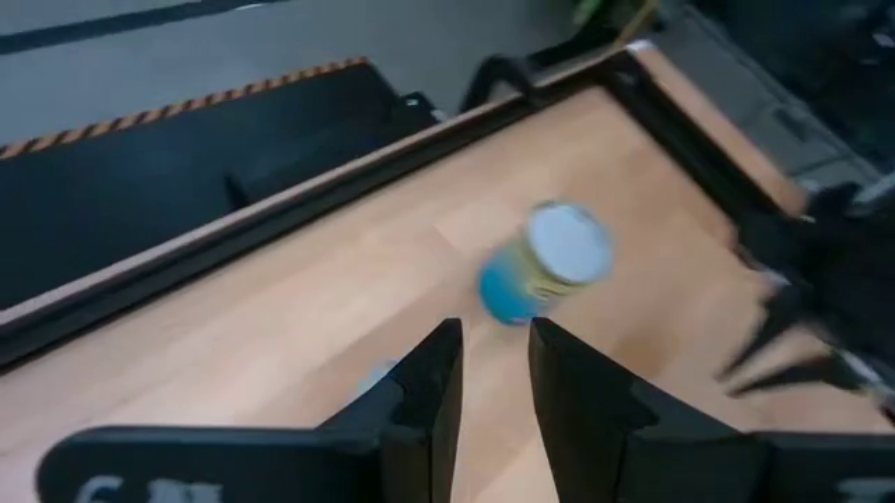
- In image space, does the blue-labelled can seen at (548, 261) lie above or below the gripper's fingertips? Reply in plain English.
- In the photo, the blue-labelled can seen at (548, 261) is above the gripper's fingertips.
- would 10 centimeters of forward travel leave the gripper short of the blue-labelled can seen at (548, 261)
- Yes
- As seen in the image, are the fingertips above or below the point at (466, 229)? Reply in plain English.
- The fingertips appear below the point at (466, 229) in the image.
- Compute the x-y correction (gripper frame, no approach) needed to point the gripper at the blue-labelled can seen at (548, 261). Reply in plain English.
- The alignment correction needed for the blue-labelled can seen at (548, 261) in gripper coordinates is 5.6 centimeters right and 5.4 centimeters down.
